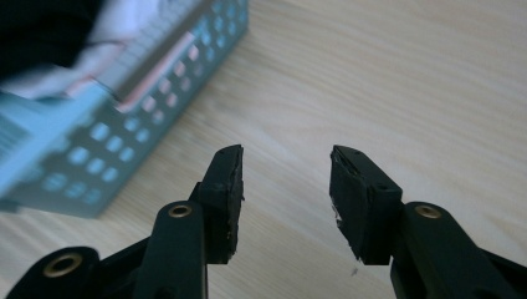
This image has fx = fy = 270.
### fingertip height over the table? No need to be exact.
7 cm.

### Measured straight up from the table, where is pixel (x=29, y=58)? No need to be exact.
3 cm.

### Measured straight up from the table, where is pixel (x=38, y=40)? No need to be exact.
3 cm.

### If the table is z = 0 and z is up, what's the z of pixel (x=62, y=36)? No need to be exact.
3 cm.

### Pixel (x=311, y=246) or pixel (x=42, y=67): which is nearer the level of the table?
Pixel (x=311, y=246).

